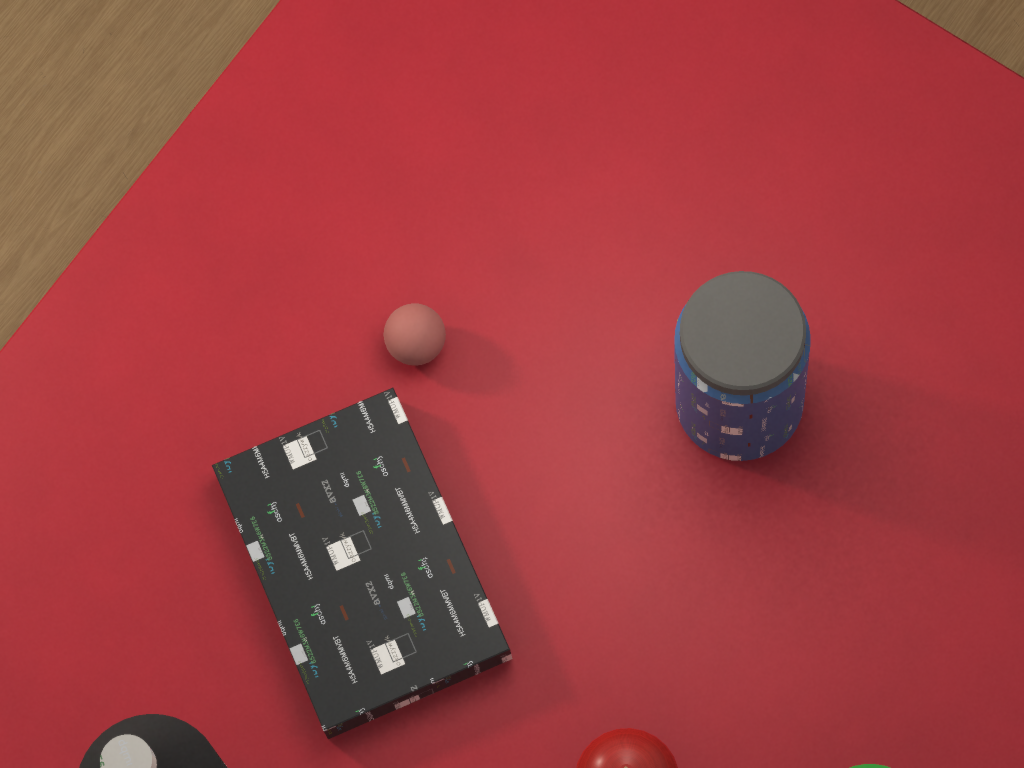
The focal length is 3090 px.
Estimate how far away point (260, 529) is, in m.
2.089
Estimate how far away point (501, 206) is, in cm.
218.4
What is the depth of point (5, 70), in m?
3.276
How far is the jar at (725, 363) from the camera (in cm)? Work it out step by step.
Actual span: about 8.5 cm
Endpoints: (675, 359), (807, 371)
Span in pixels = sqrt((807 - 675)^2 + (371 - 359)^2) = 133 px
Depth = focal length * actual span / span in pixels = 3090 * 8.5 / 133 = 197.5 cm
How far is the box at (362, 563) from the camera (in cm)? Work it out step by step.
Actual span: about 20.5 cm
Endpoints: (303, 426), (420, 698)
Span in pixels = sqrt((420 - 303)^2 + (698 - 426)^2) = 296 px
Depth = focal length * actual span / span in pixels = 3090 * 20.5 / 296 = 214.0 cm
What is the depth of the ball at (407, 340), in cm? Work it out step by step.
Actual span: about 4.1 cm
Endpoints: (393, 355), (435, 313)
Span in pixels = sqrt((435 - 393)^2 + (355 - 313)^2) = 59 px
Depth = focal length * actual span / span in pixels = 3090 * 4.1 / 59 = 214.7 cm
